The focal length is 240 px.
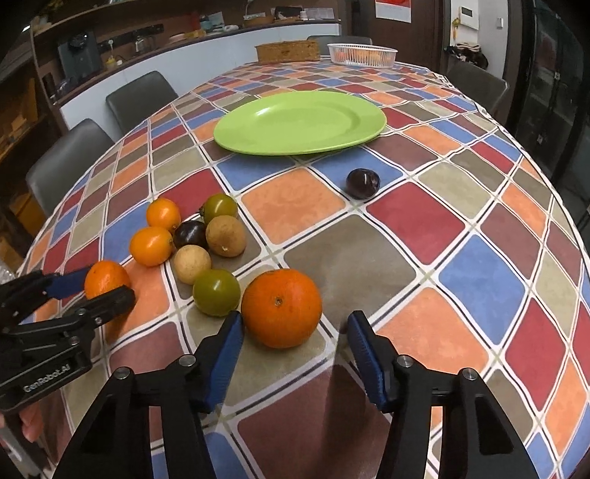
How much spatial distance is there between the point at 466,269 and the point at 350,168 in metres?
0.139

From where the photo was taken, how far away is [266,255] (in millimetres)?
160

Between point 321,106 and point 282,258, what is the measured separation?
0.900 feet

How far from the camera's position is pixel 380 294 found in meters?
0.134

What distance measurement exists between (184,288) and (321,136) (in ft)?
0.704

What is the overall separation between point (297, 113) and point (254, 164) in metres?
0.138

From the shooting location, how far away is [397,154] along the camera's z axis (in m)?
0.231

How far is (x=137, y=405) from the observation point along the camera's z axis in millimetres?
51

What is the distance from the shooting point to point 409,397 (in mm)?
53

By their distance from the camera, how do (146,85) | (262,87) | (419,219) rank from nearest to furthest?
1. (419,219)
2. (262,87)
3. (146,85)

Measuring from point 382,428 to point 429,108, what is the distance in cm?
47.7

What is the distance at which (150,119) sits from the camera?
0.486 meters

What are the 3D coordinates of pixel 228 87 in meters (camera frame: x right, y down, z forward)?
(-0.185, -0.428, 0.539)

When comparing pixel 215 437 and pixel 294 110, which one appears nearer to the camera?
pixel 215 437

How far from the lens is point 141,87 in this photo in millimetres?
781

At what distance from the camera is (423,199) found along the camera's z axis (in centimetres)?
18.3

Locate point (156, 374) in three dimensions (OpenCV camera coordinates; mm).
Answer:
(-51, 49, 65)

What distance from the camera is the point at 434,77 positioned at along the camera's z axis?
0.589 meters

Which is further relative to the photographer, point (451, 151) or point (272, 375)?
point (451, 151)

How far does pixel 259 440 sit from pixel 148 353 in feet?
0.293

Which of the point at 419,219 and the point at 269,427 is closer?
the point at 269,427

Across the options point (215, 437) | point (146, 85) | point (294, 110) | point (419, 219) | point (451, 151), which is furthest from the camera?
point (146, 85)

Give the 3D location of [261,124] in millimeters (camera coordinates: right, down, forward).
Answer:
(-46, -159, 295)
